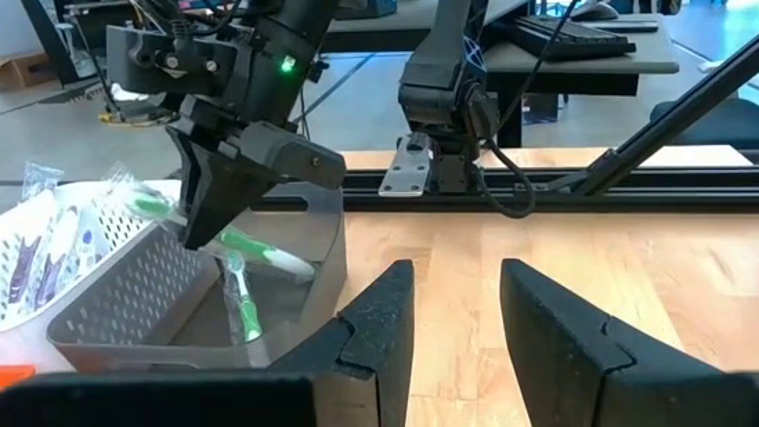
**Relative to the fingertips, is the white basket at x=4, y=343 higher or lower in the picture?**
Lower

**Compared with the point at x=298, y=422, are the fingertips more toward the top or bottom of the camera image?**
Top

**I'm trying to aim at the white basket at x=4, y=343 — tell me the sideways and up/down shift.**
Left: 24.3 centimeters, then down: 10.9 centimeters

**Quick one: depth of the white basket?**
25.2 centimeters

